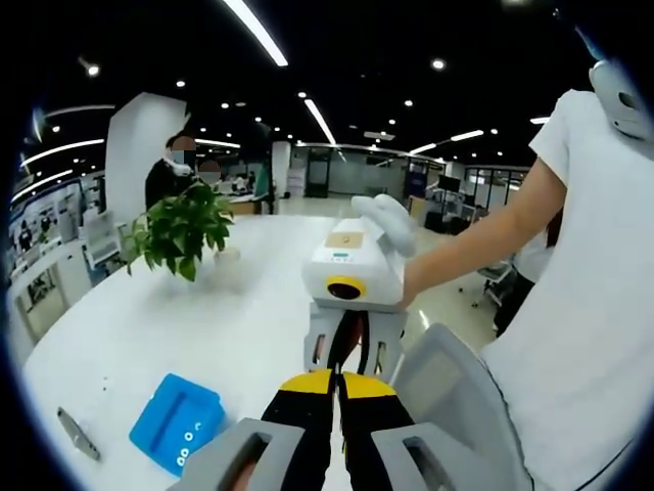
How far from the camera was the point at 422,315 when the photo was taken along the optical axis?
71.99 inches

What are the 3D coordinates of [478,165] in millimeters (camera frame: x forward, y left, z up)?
(4730, -3978, 2880)

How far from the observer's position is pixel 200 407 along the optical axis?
25.8 centimetres

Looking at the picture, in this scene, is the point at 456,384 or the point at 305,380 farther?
the point at 456,384

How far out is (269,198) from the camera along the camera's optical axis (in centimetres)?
175.2

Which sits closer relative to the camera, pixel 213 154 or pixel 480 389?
pixel 480 389

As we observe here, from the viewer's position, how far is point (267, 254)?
89.9 cm

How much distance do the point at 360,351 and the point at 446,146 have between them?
20.899ft

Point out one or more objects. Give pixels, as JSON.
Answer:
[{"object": "tweezers", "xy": [340, 370]}, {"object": "container", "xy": [176, 419]}]

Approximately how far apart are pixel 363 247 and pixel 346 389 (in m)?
0.082

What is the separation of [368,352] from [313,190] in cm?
584.8

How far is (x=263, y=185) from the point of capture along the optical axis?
170.6 cm

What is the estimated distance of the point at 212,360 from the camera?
0.364m

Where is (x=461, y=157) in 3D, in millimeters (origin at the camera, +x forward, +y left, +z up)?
(4907, -3504, 3134)

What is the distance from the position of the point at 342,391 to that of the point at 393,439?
0.041m

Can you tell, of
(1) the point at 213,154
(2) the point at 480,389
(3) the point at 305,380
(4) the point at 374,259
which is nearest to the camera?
(3) the point at 305,380

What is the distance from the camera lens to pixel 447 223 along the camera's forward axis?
4513 mm

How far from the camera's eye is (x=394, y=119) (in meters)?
3.866
